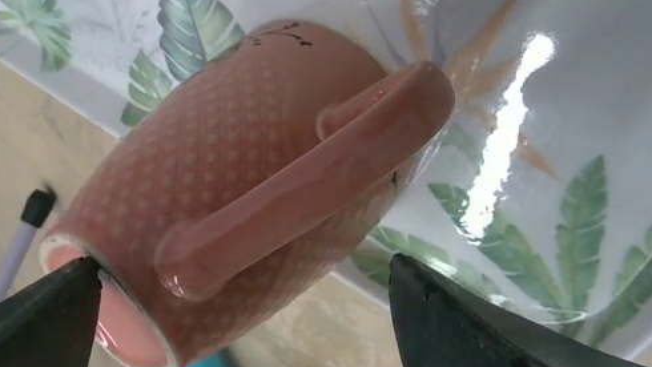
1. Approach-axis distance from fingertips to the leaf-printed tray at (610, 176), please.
Around 2.8cm.
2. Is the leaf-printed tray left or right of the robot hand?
Right.
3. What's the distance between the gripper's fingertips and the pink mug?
Around 3.5cm.
